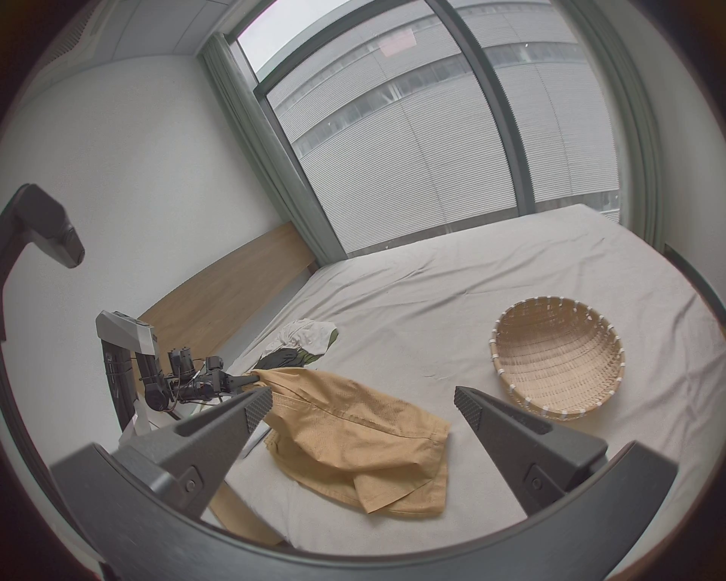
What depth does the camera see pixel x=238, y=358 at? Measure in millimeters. It's about 939 mm away.
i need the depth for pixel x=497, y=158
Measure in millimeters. Maybe 898 mm.
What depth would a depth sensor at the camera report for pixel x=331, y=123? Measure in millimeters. Close to 1108 mm.
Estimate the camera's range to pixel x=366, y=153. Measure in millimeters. 1162 mm.
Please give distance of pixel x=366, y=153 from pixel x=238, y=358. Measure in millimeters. Around 1498 mm.
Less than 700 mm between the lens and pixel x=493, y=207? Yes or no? No
